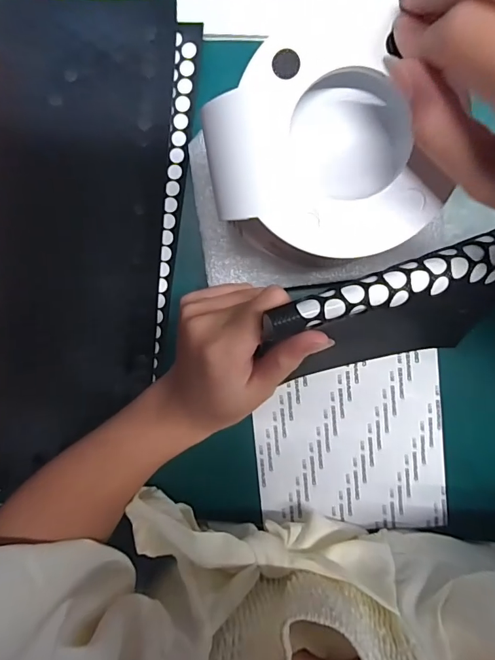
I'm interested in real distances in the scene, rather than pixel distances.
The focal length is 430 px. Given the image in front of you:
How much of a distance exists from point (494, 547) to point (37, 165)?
0.443 metres

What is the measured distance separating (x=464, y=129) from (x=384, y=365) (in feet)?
0.644

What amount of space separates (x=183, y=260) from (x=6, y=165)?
14.0 cm

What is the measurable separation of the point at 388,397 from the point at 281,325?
0.540ft

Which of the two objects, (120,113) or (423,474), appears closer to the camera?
(120,113)

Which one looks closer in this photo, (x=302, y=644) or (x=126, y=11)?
(x=302, y=644)

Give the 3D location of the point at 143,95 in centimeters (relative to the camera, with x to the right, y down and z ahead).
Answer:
(-7.2, -16.1, 28.7)

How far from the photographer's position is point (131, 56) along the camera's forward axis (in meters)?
0.283

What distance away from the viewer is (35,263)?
311 millimetres

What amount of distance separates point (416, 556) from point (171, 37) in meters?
0.367

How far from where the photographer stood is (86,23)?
28.0 cm

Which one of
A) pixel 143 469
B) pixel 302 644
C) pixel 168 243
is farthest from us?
pixel 168 243

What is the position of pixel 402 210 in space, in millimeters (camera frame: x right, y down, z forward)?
(62, -48, 173)

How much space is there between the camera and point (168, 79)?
28.5 centimetres

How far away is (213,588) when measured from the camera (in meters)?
0.260

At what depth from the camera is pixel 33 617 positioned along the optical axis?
242 millimetres

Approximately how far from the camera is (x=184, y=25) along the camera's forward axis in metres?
0.280

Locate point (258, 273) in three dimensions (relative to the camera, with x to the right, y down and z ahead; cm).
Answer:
(0.7, -3.6, 27.1)

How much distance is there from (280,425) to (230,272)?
123 millimetres

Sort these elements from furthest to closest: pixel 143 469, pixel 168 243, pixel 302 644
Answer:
pixel 168 243 → pixel 143 469 → pixel 302 644

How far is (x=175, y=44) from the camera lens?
281 mm

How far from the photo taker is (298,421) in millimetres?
319
